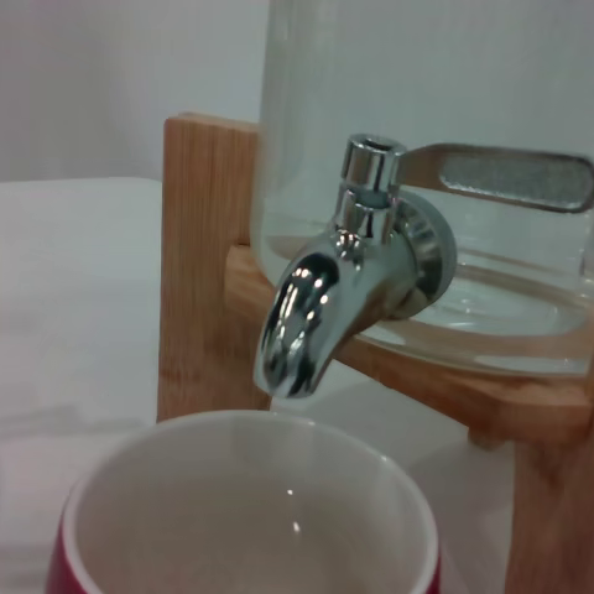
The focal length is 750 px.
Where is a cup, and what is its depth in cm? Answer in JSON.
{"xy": [229, 501], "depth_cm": 19.3}
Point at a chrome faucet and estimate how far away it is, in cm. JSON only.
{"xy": [380, 262], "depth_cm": 17.3}
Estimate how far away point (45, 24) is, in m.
0.761
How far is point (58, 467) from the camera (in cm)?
30.1
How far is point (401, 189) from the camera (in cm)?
17.3
